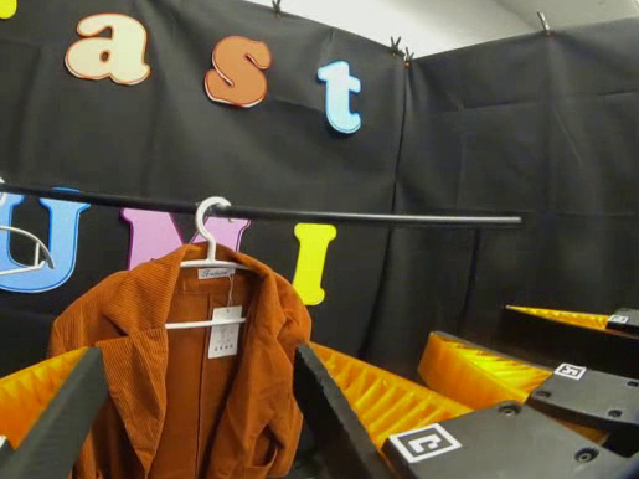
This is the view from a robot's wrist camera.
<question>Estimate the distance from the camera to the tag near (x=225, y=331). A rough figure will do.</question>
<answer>554mm</answer>
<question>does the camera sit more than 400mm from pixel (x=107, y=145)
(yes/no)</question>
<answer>yes</answer>
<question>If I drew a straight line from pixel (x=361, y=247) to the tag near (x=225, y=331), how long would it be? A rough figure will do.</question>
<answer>841mm</answer>
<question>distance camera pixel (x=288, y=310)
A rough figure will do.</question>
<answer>598mm</answer>
